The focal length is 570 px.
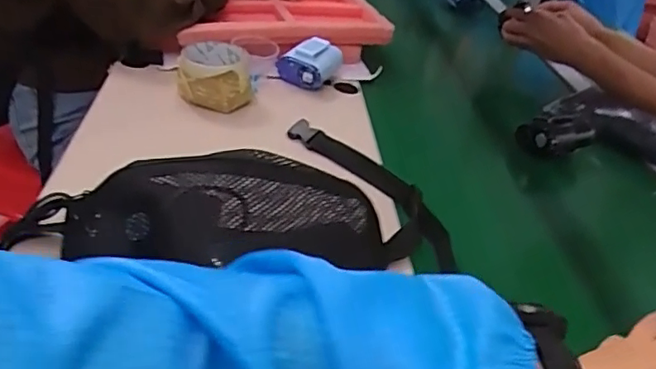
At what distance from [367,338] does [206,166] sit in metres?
0.209

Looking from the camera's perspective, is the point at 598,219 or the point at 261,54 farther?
the point at 598,219

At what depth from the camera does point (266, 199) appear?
0.462 meters

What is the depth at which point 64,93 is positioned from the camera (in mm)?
955

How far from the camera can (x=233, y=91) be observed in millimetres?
724

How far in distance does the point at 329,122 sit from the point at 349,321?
1.723ft

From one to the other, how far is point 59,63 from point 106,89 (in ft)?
0.612

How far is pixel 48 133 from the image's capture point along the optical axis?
99.5 cm

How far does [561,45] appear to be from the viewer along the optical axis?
942 mm

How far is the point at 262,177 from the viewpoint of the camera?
0.439 metres

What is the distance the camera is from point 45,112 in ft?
3.210

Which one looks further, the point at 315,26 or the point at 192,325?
the point at 315,26

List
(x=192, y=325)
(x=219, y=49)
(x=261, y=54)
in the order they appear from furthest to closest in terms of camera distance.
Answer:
(x=261, y=54) > (x=219, y=49) > (x=192, y=325)

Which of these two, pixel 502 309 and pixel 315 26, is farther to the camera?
pixel 315 26

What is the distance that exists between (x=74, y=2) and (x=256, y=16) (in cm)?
26.7

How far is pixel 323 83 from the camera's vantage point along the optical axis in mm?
832

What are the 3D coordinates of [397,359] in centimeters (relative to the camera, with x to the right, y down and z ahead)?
(3.5, 8.8, 28.9)

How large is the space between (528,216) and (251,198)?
2.095 feet

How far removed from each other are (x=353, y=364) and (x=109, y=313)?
120mm

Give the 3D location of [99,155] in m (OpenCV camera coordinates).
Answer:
(-0.323, -0.041, 0.818)

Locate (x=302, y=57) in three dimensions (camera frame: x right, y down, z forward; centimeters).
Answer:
(-3.7, -18.5, 82.6)

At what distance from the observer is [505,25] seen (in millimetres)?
974

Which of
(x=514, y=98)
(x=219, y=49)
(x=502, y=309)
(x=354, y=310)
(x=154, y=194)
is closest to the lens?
(x=354, y=310)
